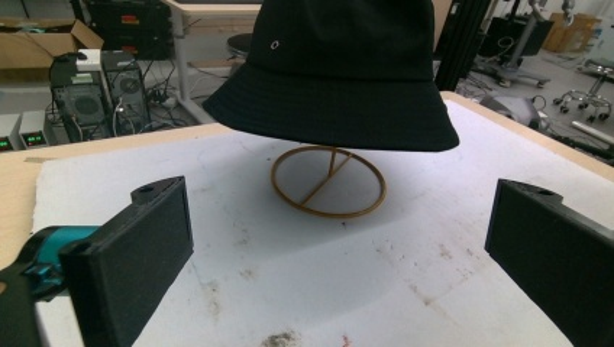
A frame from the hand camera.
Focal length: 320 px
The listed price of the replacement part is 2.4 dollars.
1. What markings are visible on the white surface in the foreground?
The white surface bears scattered dark smudges and stains.
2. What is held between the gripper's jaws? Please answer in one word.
Nothing
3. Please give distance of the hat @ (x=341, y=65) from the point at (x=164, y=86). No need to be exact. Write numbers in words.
two hundred ten centimetres
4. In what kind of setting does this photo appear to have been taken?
The photo appears to have been taken in a cluttered laboratory or workshop.
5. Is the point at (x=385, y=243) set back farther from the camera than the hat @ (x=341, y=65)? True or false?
true
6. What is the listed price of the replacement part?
2.4 dollars
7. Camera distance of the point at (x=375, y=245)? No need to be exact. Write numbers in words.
thirty-five centimetres
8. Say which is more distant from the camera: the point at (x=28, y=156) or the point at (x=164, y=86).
the point at (x=164, y=86)
